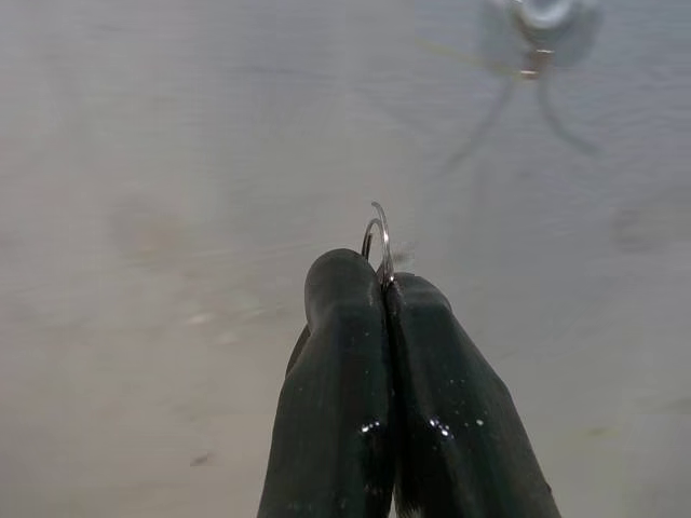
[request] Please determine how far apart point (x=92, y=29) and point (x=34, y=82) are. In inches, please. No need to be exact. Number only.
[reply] 2
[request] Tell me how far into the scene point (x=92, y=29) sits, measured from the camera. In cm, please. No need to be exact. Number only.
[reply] 24
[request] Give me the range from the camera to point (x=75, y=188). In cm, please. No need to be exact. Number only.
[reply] 28
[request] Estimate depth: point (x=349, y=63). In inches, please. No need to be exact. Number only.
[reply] 10
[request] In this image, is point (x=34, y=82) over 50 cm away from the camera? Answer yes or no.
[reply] No
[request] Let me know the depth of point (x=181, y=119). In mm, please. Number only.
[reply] 259
